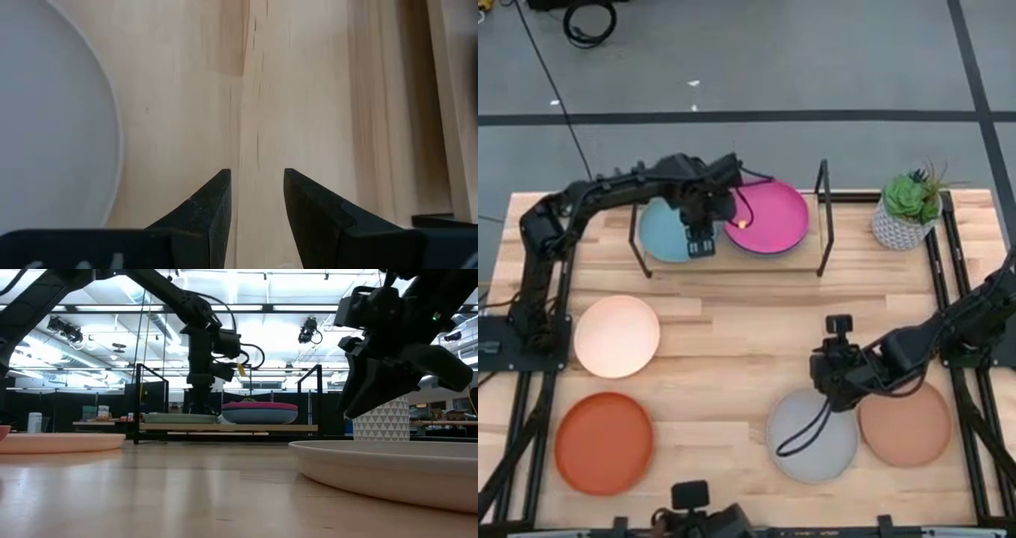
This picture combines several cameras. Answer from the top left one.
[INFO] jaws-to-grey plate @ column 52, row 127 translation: 0.111 m left, 0.015 m up and 0.027 m forward.
